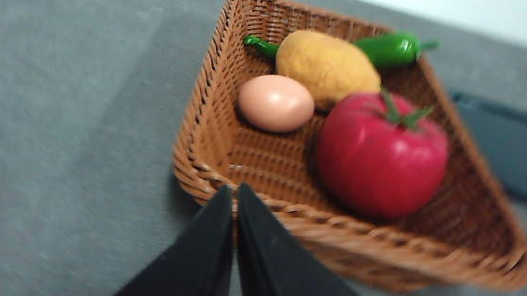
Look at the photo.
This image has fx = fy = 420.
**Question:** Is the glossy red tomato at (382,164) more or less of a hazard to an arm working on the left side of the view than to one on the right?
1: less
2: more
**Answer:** 1: less

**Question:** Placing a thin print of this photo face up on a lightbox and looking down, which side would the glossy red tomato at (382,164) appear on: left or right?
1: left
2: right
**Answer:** 2: right

